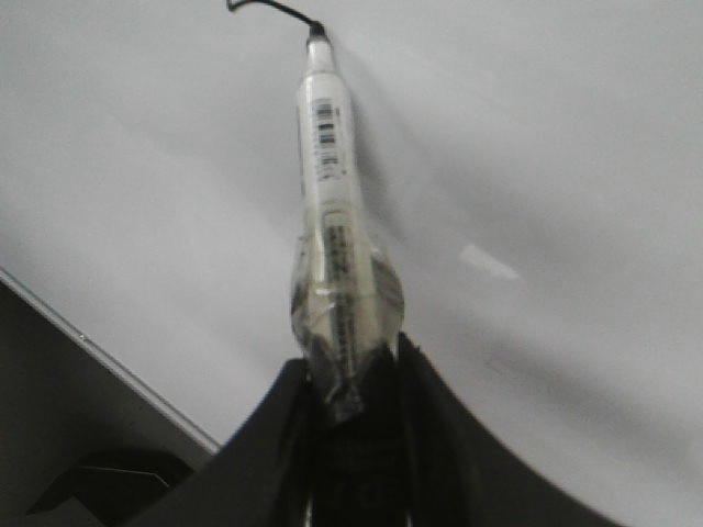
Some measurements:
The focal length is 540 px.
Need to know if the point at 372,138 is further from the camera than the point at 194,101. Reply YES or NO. NO
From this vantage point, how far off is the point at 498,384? It's about 19.6cm away.
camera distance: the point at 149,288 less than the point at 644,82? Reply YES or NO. NO
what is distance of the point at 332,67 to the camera Looks like 15.3cm.
